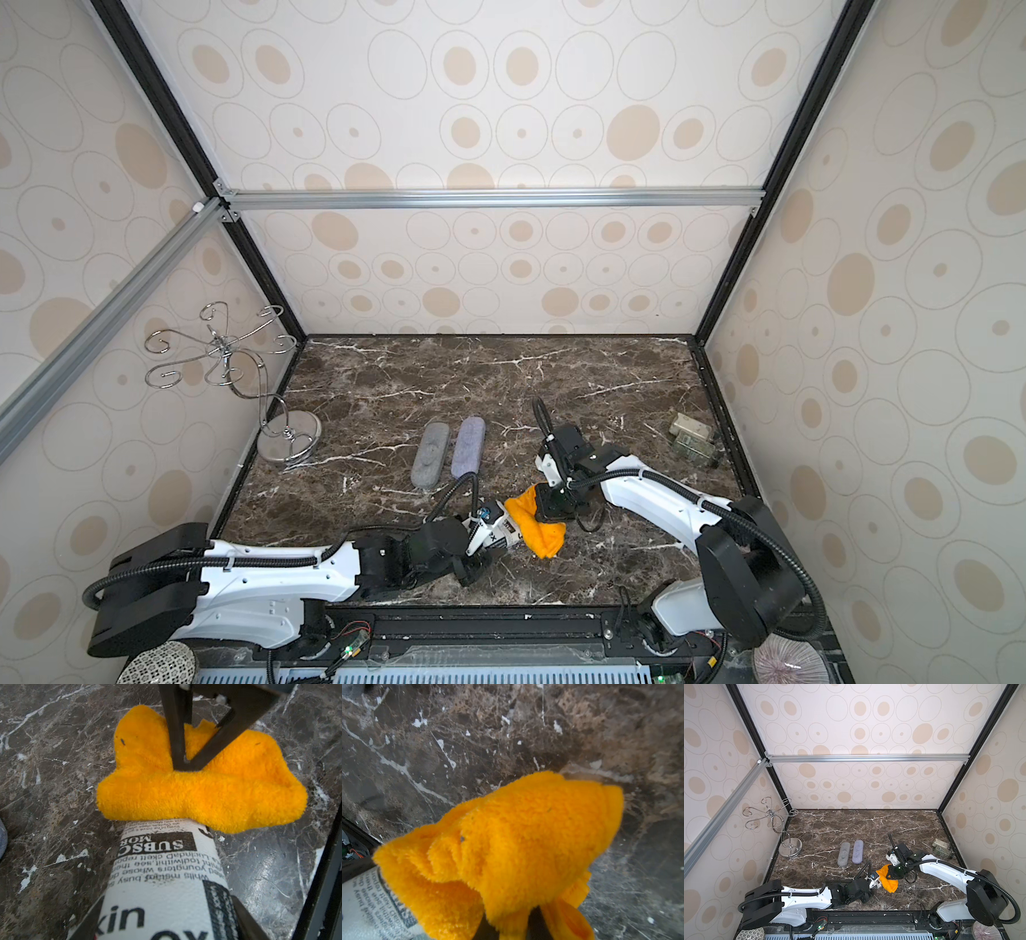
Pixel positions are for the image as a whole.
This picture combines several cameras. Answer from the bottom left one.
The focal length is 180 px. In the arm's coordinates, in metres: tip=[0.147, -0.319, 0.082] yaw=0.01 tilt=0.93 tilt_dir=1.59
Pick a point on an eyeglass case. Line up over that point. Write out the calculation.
Eyeglass case: at (163, 866)
Spot straight below the gripper: (168, 905)
Error right in the image: about -0.002 m
Error up in the image: about 0.016 m
Image right, in the arm's axes = (cos(yaw), sin(yaw)) = (cos(0.01), sin(0.01)) = (1.000, 0.010)
Image up, in the arm's axes = (-sin(yaw), cos(yaw)) = (-0.010, 1.000)
Move = error right * image right + error up * image up = -0.002 * (1.000, 0.010) + 0.016 * (-0.010, 1.000) = (-0.002, 0.016) m
Target = tip + move = (0.147, -0.319) + (-0.002, 0.016) = (0.145, -0.303) m
Distance to move = sqrt((-0.002)^2 + 0.016^2) = 0.016 m
Lined up to begin with (within 0.02 m)? 0.016 < 0.02, so yes
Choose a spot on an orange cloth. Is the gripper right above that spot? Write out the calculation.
Orange cloth: at (204, 795)
Spot straight below the gripper: (168, 905)
Error right in the image: about 0.023 m
Error up in the image: about 0.057 m
Image right, in the arm's axes = (cos(yaw), sin(yaw)) = (cos(0.01), sin(0.01)) = (1.000, 0.010)
Image up, in the arm's axes = (-sin(yaw), cos(yaw)) = (-0.010, 1.000)
Move = error right * image right + error up * image up = 0.023 * (1.000, 0.010) + 0.057 * (-0.010, 1.000) = (0.022, 0.057) m
Target = tip + move = (0.147, -0.319) + (0.022, 0.057) = (0.169, -0.262) m
Distance to move = sqrt(0.022^2 + 0.057^2) = 0.061 m
Lined up (within 0.02 m)? 0.061 >= 0.02, so no
